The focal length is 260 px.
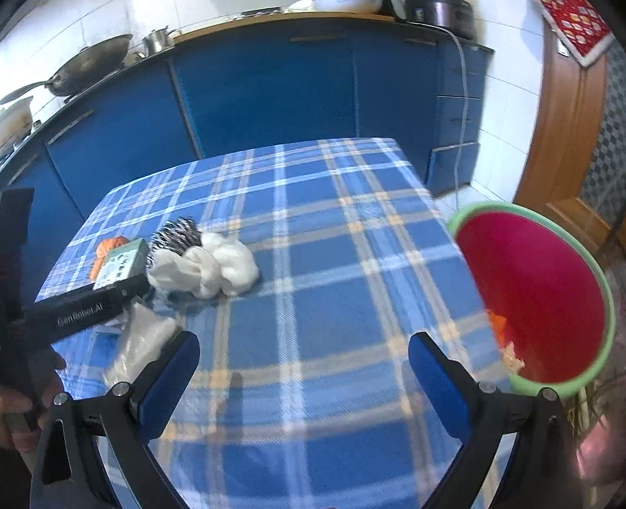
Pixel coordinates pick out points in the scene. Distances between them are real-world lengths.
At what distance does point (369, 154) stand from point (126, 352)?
13.74 inches

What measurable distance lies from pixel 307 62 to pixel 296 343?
2.172 feet

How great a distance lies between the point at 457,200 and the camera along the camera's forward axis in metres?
1.11

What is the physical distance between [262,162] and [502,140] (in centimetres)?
119.7

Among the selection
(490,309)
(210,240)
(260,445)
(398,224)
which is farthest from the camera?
(490,309)

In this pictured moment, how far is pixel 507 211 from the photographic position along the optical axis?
0.26 metres

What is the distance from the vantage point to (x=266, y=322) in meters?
0.17

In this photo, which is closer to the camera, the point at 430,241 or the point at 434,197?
the point at 430,241

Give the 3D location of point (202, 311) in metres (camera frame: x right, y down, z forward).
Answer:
(-0.086, 0.044, 0.181)

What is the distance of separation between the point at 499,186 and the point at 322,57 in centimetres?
107.2

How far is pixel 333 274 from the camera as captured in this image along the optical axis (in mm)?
191

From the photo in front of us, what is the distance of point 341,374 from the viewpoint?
138mm

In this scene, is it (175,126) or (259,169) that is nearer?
(259,169)

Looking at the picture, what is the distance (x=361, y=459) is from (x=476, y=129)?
53.57 inches

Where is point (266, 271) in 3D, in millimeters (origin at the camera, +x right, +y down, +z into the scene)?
(-38, 13, 202)

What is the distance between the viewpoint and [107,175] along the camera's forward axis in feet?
1.52

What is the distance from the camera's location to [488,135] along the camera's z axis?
0.94 meters

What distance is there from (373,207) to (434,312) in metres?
0.12

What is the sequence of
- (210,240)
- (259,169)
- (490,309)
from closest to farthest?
(210,240) < (259,169) < (490,309)

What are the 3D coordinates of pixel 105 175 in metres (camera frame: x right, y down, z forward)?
(-0.520, -0.205, 0.462)

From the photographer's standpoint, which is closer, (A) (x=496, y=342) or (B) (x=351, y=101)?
(A) (x=496, y=342)

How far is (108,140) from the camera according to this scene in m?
0.41

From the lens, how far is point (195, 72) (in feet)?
1.39
